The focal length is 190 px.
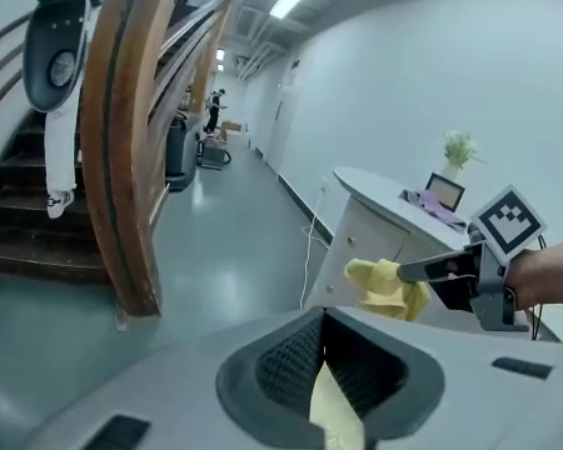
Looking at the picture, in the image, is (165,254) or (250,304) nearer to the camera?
(250,304)

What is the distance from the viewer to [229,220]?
1604 millimetres

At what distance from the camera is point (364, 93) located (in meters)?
1.18

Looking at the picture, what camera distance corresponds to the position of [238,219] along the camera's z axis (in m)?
1.65

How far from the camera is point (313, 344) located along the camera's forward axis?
9.1 centimetres

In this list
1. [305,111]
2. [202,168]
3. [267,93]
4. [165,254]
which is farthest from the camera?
[267,93]

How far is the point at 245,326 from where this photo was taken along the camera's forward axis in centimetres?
8.5

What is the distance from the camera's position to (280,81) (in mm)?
3090

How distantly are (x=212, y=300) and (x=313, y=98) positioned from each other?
2246 millimetres

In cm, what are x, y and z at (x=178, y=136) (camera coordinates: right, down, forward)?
(-93.2, -75.4, 151.9)

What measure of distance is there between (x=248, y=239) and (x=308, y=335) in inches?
54.68

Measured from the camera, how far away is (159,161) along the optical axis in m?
1.28

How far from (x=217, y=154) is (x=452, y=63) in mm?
2587

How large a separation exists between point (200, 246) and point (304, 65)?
2.75m

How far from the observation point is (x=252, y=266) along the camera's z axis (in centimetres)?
121.1

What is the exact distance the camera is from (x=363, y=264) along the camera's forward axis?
0.29 m

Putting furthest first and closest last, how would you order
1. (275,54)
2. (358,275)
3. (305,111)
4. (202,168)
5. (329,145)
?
(275,54), (202,168), (305,111), (329,145), (358,275)

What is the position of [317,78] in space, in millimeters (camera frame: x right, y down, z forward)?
(358, -1769, 1871)

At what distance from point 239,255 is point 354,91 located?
62.38 inches

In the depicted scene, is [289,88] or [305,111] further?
[289,88]

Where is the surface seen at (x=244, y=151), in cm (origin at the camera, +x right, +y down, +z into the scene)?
(-81.9, -154.6, 390.3)

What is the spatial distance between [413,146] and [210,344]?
1196 millimetres

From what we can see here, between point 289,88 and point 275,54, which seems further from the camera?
point 275,54
